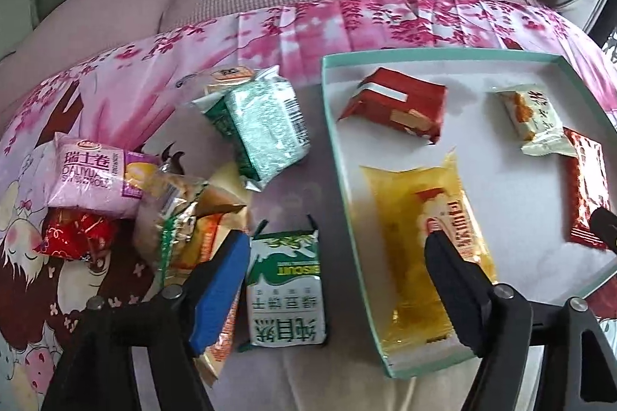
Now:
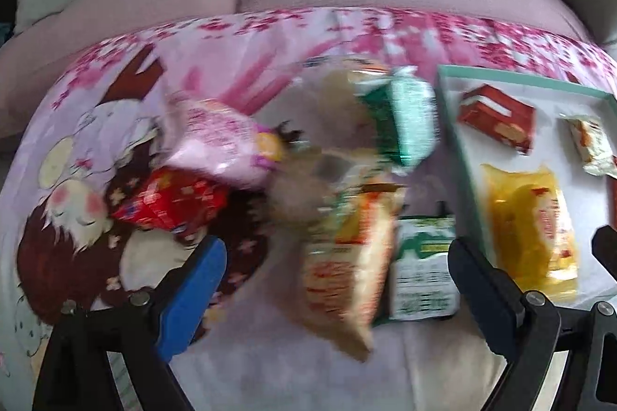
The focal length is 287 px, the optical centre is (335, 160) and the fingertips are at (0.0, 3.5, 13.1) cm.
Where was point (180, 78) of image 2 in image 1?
[93, 113]
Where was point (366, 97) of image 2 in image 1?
[208, 113]
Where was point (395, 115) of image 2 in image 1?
[238, 127]
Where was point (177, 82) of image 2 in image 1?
[90, 118]
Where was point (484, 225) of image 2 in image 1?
[357, 241]
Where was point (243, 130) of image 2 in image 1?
[114, 163]
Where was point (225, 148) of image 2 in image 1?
[96, 184]
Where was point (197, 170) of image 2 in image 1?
[76, 206]
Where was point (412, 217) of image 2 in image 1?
[270, 235]
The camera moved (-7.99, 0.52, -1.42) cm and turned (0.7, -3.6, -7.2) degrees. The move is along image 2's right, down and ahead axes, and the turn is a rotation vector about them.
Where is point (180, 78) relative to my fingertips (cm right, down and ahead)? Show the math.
Same point in image 1: (93, 113)
Lens distortion: too large to triangulate
Depth by eye ~ 26.0 cm
Right of the camera ~ -16.2 cm
Down from the camera ~ -8.5 cm
From the fingertips = (right, down, depth) - fingertips = (-16.2, -8.5, 26.0) - (0.0, 3.5, 13.1) = (-16.2, -12.0, 12.9) cm
Is that point where the fingertips would close? no
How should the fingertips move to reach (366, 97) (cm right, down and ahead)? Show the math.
Same point in image 1: (208, 113)
Lens distortion: small
With the camera's turn undone = (208, 113) rotated by (-0.7, 3.6, 7.2) degrees = (236, 104)
Disparity in x = 236 - 366 = -130 px
Pixels from centre = 236 - 335 = -99 px
Depth = (focal length * move right - pixels from centre * move ahead) / disparity = (287 * (-7.99) - (-99) * (-1.42)) / (-130) = (-2293.13 - 140.58) / (-130) = -2433.71 / (-130) = 18.7 cm
Right of the camera = (x - centre x) * depth / focal length = (366 - 335) * 18.7 / 287 = 2.0 cm
Down from the camera = (y - centre y) * depth / focal length = (97 - 160) * 18.7 / 287 = -4.1 cm
From the fingertips = (right, down, depth) - fingertips = (2.0, -4.1, 18.7) - (0.0, 3.5, 13.1) = (2.0, -7.6, 5.6) cm
Is that point where the fingertips would close? no
